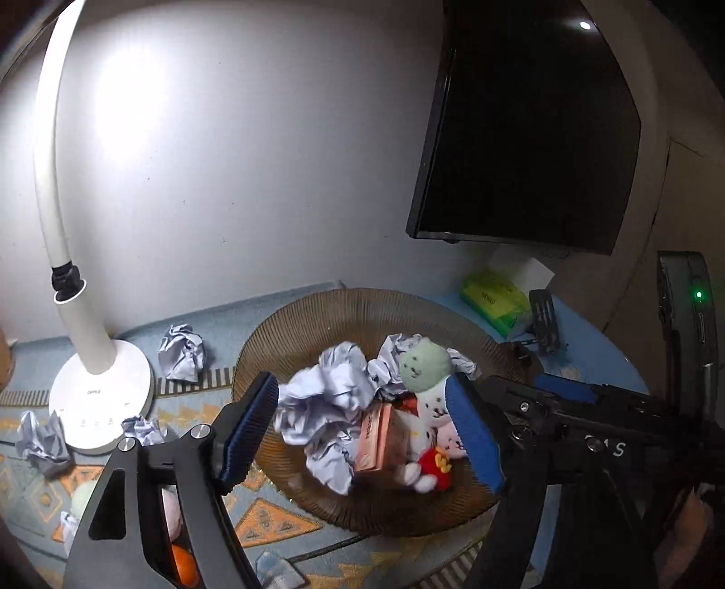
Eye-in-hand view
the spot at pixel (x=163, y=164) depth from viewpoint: 0.207 metres.
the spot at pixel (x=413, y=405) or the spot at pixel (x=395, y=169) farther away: The spot at pixel (x=395, y=169).
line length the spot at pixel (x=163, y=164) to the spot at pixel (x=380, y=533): 0.362 metres.
